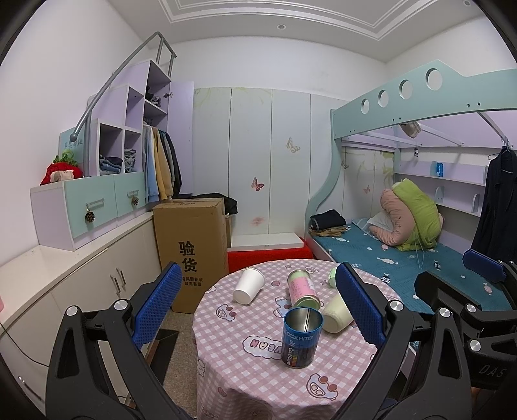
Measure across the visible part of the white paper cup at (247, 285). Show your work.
Physical span ≈ 5.8 cm
Edges: (238, 281), (258, 291)
Apparent span = sqrt((258 - 238)^2 + (291 - 281)^2) = 22 px
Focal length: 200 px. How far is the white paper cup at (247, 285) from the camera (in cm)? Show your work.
Distance from the camera = focal length * physical span / apparent span = 200 * 5.8 / 22 = 52.7 cm
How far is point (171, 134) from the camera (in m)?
1.61
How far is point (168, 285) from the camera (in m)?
0.09
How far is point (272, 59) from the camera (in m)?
1.65
